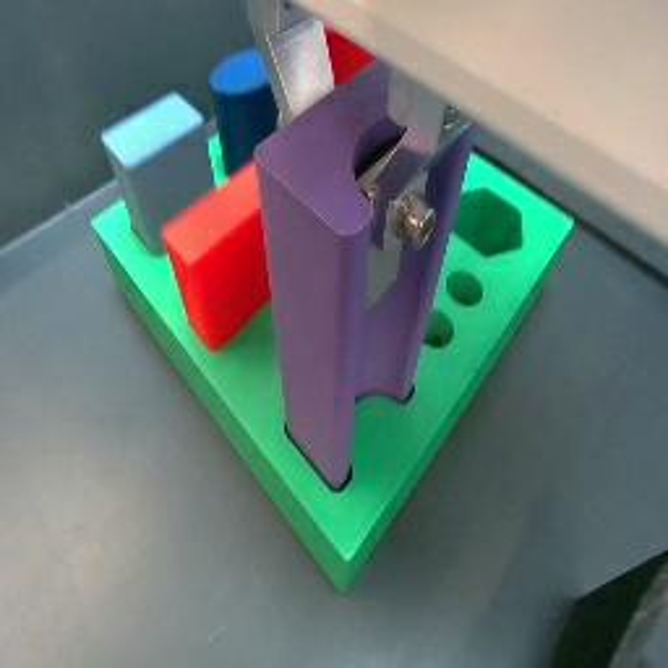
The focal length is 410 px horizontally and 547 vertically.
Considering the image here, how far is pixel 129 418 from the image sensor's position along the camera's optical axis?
0.842ft

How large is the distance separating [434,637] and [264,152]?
192 millimetres

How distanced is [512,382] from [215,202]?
8.20 inches

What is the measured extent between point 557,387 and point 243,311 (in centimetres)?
20.9

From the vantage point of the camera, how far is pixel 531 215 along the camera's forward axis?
0.885 feet

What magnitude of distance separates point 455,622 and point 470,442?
0.080 meters

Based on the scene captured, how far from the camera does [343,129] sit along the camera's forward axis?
0.388 ft

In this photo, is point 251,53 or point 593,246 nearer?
point 251,53

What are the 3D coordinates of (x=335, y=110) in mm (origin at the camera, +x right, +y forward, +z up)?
(3, 122, 50)

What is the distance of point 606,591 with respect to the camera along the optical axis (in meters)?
0.187

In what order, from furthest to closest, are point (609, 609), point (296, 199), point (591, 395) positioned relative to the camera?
point (591, 395), point (609, 609), point (296, 199)

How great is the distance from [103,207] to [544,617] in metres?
0.387

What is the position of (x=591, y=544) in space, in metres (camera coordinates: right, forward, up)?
(0.148, 0.226, -0.089)

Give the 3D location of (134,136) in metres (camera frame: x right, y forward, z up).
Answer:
(-0.105, 0.222, 0.081)

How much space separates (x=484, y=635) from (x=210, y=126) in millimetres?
388

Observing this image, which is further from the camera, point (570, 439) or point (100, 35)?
point (100, 35)

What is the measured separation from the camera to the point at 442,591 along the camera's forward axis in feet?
0.702

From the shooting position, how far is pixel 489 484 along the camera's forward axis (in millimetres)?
241

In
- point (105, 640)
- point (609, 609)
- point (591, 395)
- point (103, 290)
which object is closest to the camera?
point (609, 609)

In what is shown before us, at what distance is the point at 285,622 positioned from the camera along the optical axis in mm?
206

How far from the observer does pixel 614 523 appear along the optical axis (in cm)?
23.1

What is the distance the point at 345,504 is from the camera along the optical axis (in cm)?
18.4

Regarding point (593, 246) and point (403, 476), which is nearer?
point (403, 476)
